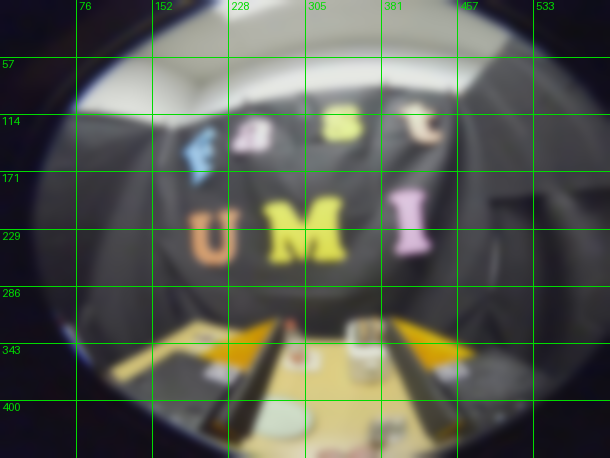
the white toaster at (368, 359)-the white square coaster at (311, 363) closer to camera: The white toaster
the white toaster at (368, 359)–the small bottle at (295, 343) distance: 0.235 m
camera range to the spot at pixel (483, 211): 0.629 m
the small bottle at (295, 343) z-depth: 0.533 m
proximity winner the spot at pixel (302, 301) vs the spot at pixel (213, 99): The spot at pixel (302, 301)
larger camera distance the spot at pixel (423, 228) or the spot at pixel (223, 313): The spot at pixel (223, 313)
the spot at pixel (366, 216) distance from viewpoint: 0.820 m
